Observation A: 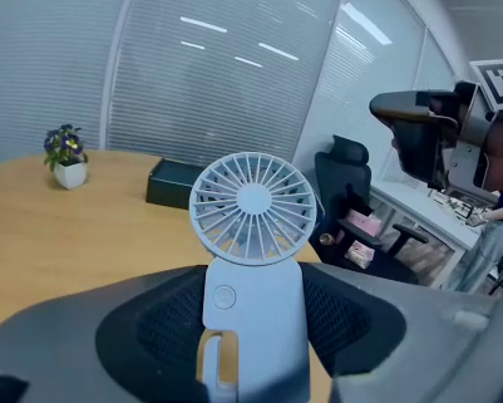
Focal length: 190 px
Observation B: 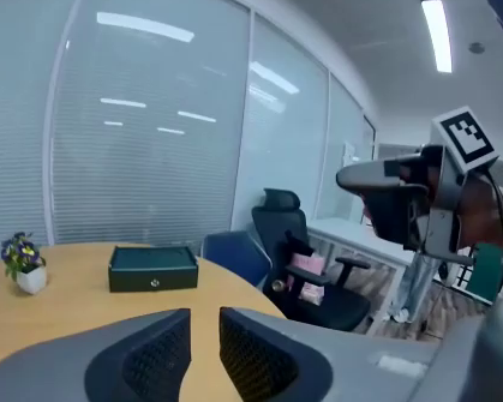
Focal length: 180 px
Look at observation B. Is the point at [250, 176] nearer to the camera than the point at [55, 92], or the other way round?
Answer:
the point at [55, 92]
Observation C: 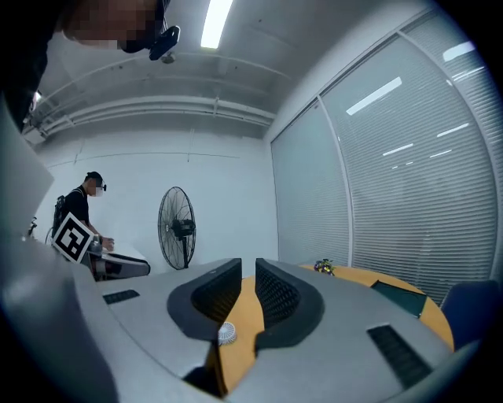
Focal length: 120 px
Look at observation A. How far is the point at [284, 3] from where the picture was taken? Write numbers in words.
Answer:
sixty-nine centimetres
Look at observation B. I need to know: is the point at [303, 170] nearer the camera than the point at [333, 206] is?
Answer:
yes
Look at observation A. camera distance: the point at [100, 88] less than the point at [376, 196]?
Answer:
yes
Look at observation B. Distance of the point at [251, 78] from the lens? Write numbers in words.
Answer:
one hundred twenty-one centimetres
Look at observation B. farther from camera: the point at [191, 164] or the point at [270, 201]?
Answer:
the point at [270, 201]
